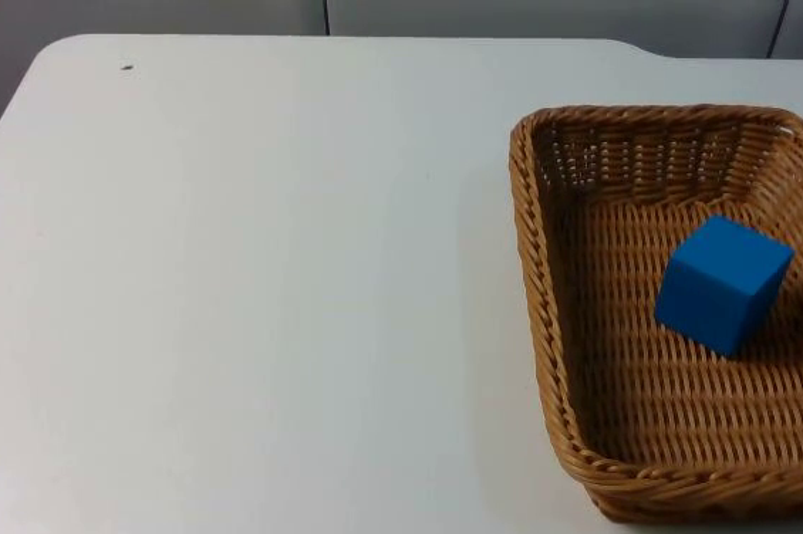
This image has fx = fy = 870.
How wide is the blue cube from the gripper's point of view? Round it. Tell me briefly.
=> A grasp on the blue cube requires a jaw opening of about 7 cm.
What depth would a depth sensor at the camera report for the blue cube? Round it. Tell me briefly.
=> The blue cube lies at roughly 48 cm from the camera.
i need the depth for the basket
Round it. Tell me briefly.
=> The basket is at a depth of 48 cm.
